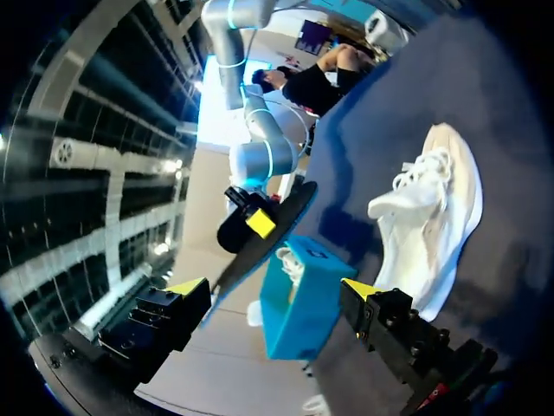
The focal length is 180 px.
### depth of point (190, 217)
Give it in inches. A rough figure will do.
96 inches

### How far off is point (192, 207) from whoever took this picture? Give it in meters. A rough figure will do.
2.39 meters

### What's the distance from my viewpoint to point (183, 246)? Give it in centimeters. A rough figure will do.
259 centimeters

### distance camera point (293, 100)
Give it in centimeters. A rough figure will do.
126 centimeters

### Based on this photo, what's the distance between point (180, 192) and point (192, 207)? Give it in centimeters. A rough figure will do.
481 centimeters

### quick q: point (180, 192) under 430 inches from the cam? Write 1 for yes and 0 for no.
1

